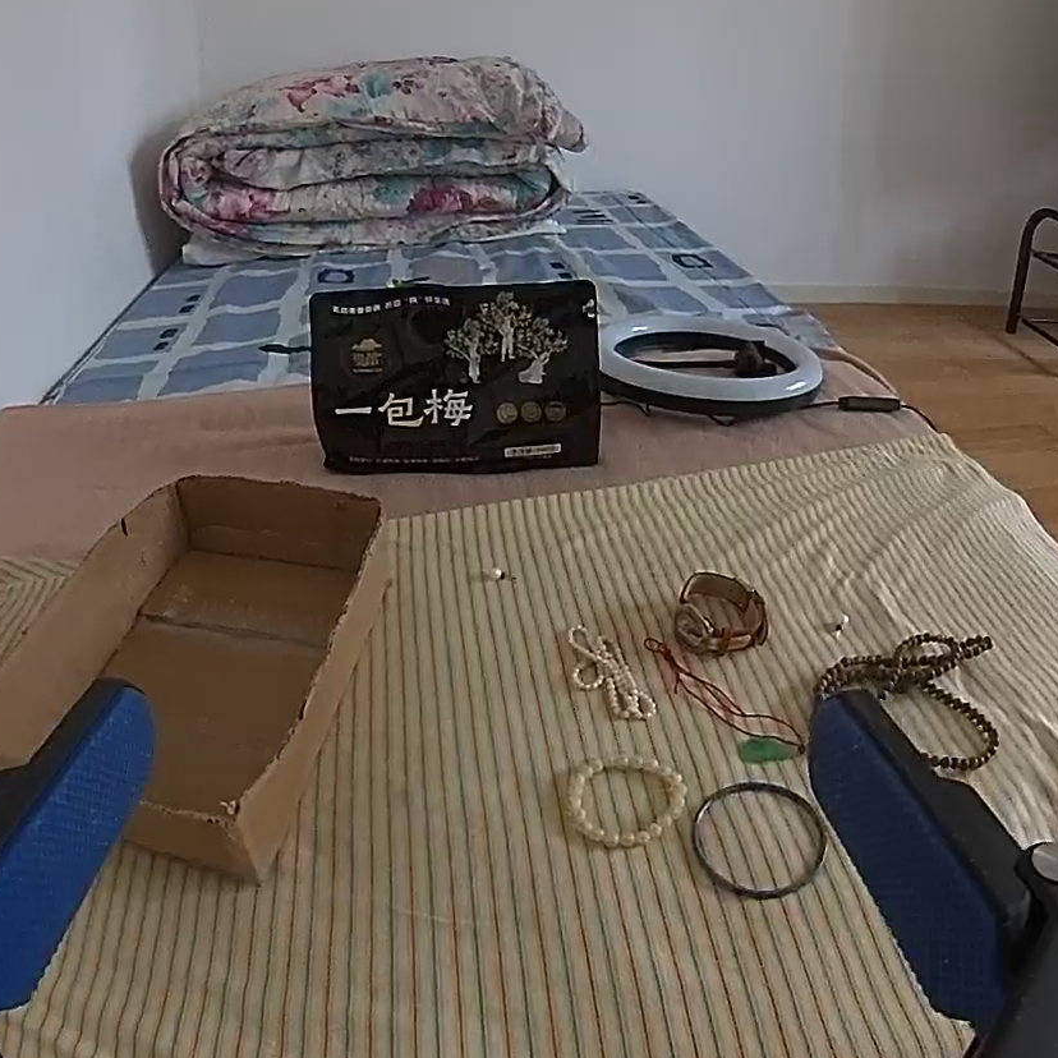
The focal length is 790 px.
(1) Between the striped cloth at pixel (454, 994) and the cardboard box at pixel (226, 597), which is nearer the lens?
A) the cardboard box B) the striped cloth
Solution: B)
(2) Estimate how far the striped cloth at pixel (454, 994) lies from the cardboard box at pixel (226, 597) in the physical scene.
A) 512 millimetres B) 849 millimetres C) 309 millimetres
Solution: C)
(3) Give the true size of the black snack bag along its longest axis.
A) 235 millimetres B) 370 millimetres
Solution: A)
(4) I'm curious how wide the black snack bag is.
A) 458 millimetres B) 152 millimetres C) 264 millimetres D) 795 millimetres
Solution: B)
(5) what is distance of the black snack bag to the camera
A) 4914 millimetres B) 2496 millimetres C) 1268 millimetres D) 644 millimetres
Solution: D)
